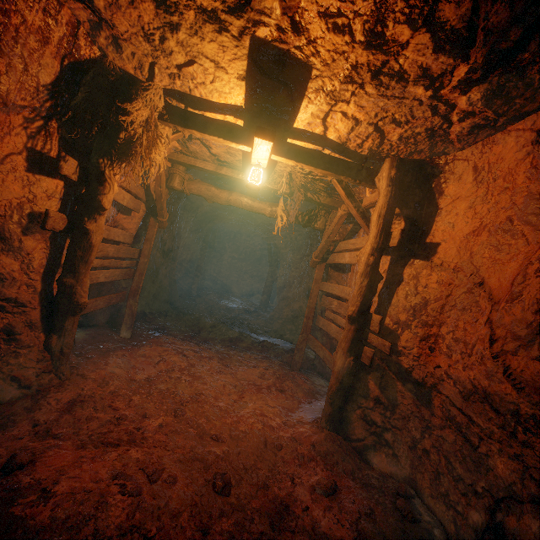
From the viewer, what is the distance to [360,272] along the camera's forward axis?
4.18 metres

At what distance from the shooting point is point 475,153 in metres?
3.49

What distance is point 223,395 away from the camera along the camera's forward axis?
4.80 m

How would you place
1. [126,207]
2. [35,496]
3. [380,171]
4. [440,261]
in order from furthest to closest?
[126,207]
[380,171]
[440,261]
[35,496]

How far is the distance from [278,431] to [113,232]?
437 cm

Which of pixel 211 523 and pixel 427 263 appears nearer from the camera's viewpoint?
pixel 211 523

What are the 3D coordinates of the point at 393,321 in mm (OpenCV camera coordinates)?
(1791, 752, 3912)

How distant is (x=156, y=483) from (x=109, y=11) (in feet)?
15.2

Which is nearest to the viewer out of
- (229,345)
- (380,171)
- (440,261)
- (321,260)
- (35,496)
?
(35,496)

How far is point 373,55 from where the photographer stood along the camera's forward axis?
2398 mm

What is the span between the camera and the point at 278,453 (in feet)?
11.6

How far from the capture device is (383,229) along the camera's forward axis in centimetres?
410

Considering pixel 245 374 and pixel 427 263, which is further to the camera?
pixel 245 374

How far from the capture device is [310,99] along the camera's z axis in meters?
3.33

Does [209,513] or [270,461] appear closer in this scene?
[209,513]

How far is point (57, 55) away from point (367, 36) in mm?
3285

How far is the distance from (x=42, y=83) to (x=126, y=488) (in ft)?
13.8

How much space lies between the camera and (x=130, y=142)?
3787 millimetres

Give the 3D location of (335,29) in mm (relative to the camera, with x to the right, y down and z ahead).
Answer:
(542, -1995, 2236)

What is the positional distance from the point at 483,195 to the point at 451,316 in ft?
5.04

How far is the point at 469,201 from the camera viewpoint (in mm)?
3490

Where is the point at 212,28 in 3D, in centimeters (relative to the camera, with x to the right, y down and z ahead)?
(-57, -238, 266)

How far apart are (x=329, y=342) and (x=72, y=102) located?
689 cm
